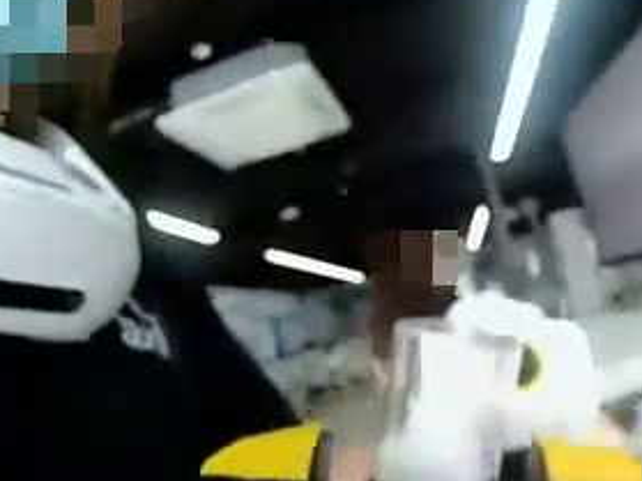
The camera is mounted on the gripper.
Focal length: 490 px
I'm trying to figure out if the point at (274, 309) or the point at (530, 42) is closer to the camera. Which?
In this photo, of the point at (274, 309) and the point at (530, 42), the one closer to the camera is the point at (530, 42).
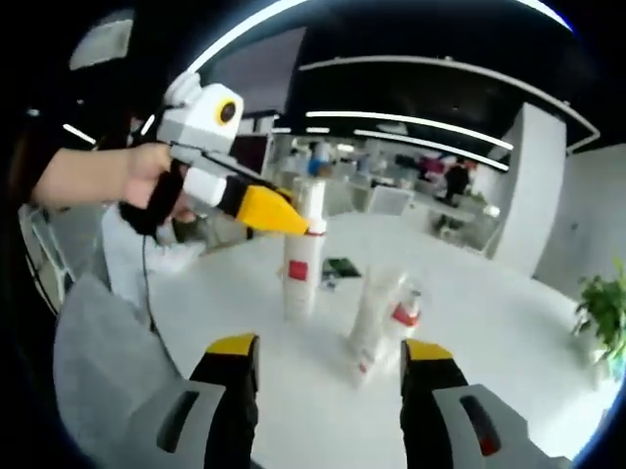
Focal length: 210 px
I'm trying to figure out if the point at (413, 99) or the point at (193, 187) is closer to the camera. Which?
In this photo, of the point at (413, 99) and the point at (193, 187), the one closer to the camera is the point at (193, 187).
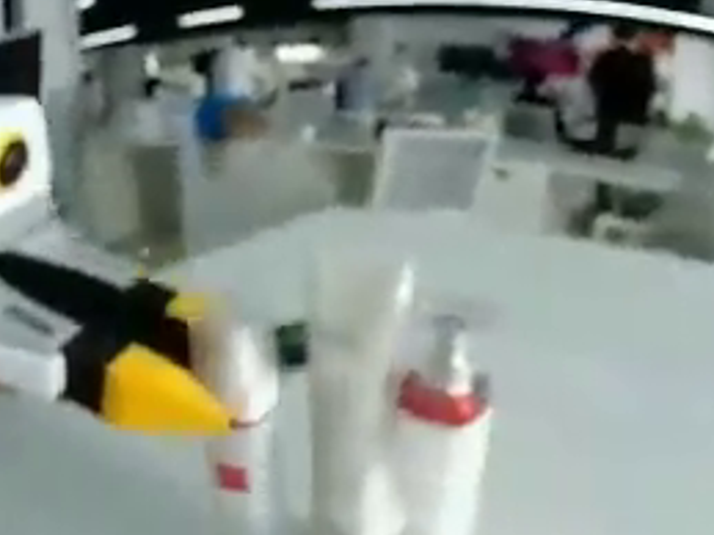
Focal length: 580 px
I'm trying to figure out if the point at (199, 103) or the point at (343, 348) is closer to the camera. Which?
In this photo, of the point at (199, 103) and the point at (343, 348), the one closer to the camera is the point at (343, 348).
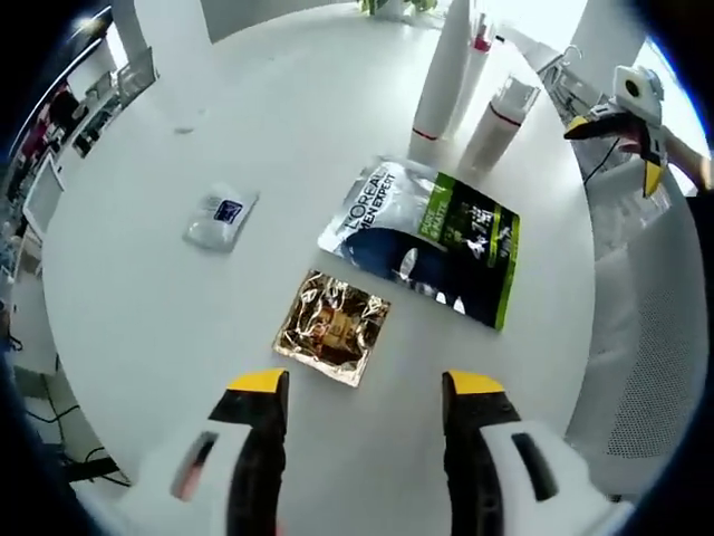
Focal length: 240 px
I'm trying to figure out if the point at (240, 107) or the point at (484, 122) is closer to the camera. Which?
In this photo, of the point at (240, 107) and the point at (484, 122), the one closer to the camera is the point at (484, 122).
